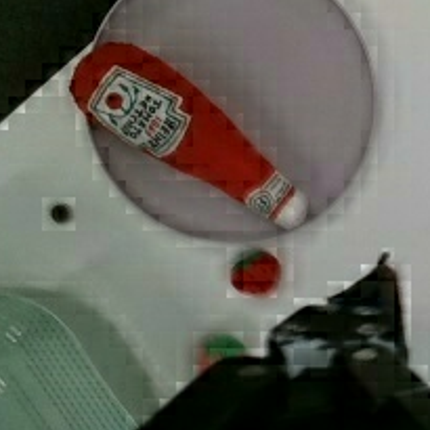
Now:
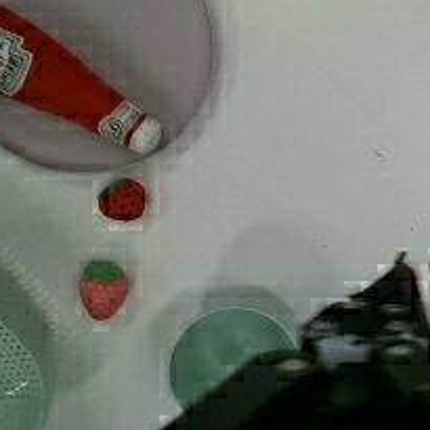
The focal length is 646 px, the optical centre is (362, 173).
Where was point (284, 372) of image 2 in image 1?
on the gripper
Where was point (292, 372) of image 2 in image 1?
on the gripper
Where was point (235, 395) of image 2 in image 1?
on the gripper
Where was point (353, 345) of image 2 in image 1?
on the gripper
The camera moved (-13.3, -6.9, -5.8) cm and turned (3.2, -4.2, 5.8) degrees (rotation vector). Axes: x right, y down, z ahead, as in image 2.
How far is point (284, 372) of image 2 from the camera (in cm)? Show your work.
In image 1: it moves with the camera, so can't triangulate
Estimated depth ≈ 10.2 cm
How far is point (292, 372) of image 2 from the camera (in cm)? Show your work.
In image 1: it moves with the camera, so can't triangulate
Estimated depth ≈ 10.2 cm
